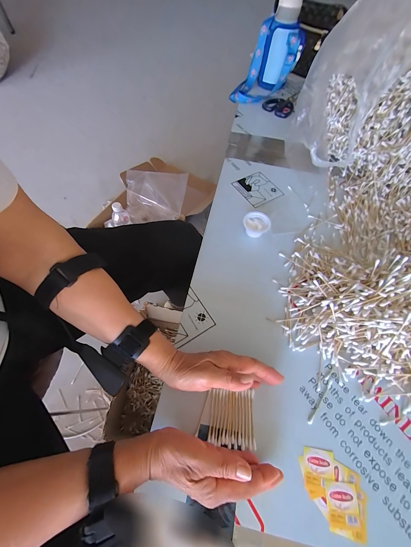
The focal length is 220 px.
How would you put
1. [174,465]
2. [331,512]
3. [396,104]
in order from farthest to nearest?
[396,104] > [331,512] > [174,465]

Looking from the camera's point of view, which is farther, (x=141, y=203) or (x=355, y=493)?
(x=141, y=203)

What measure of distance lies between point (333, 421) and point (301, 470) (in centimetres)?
7.9

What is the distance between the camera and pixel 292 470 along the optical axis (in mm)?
292

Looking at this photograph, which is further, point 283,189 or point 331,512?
point 283,189

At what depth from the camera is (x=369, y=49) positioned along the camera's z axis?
385mm

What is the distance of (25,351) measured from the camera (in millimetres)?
340

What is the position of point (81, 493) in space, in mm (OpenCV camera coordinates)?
(-114, 201, 206)

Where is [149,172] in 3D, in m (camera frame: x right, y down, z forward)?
(-0.251, -0.454, 1.007)

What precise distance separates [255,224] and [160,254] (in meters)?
0.203

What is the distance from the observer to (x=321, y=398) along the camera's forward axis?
332 millimetres

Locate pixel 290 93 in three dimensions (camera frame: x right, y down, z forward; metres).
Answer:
(0.280, -0.593, 0.741)

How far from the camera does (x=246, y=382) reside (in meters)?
0.265

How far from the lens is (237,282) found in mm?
425

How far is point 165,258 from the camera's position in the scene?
460 millimetres

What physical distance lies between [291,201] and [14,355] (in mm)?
585

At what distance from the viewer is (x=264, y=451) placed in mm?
299

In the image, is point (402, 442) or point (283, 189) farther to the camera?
point (283, 189)

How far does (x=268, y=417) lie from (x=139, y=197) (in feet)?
3.166

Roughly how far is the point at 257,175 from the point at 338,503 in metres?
0.593

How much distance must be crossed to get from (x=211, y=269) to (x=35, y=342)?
313 millimetres

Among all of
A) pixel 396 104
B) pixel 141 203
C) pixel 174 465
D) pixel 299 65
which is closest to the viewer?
pixel 174 465

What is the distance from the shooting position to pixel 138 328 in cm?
28.3
